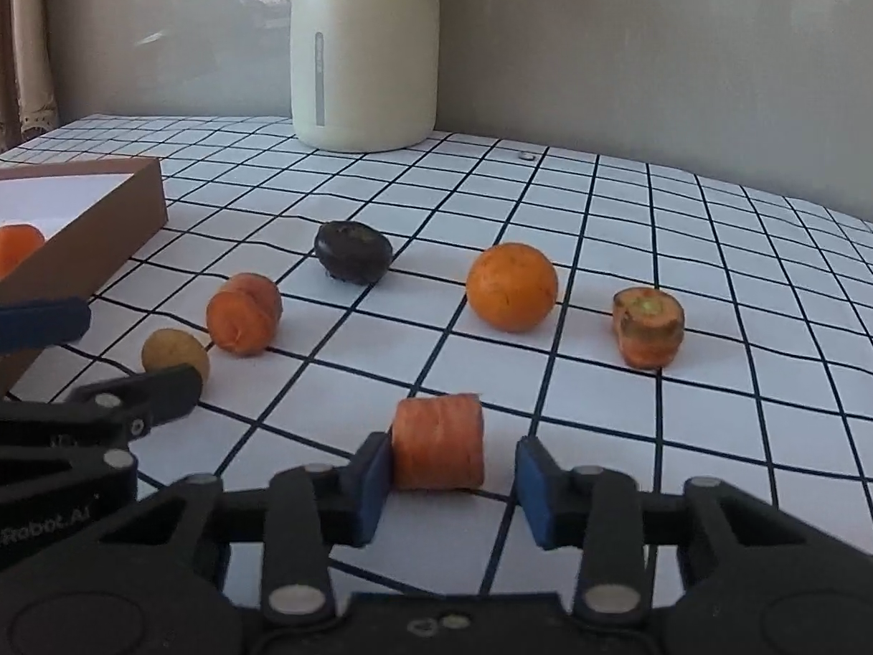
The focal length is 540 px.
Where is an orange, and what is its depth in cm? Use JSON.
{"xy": [12, 250], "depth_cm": 22.2}
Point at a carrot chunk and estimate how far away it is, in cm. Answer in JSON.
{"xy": [439, 441], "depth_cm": 13.7}
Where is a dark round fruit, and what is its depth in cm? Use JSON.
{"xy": [353, 251], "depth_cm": 25.1}
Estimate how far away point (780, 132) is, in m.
0.417
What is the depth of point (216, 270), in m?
0.269
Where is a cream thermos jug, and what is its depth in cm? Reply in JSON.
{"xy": [366, 6], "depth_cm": 36.3}
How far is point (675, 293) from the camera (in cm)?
27.3
